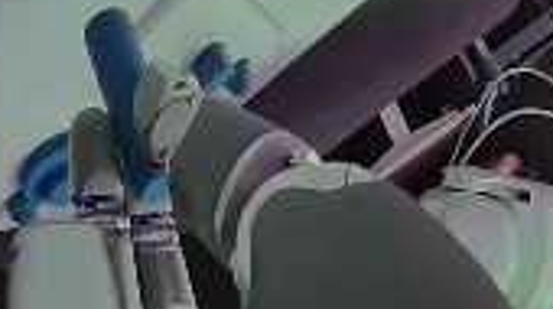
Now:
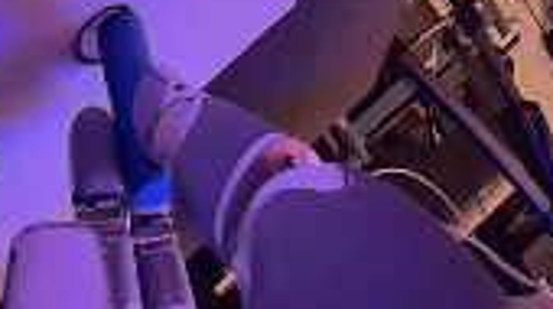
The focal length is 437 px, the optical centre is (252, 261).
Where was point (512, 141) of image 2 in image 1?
out of view
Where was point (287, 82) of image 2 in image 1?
out of view
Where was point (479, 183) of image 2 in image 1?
out of view
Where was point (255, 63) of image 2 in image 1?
out of view
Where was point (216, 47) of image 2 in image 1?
out of view
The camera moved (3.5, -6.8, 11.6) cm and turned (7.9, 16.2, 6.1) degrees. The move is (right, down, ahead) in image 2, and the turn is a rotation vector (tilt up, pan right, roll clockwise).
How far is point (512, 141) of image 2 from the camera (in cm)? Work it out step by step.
In image 1: out of view, so can't triangulate
Estimated depth ≈ 67.0 cm
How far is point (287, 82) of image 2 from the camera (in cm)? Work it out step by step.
In image 1: out of view, so can't triangulate
Estimated depth ≈ 33.9 cm
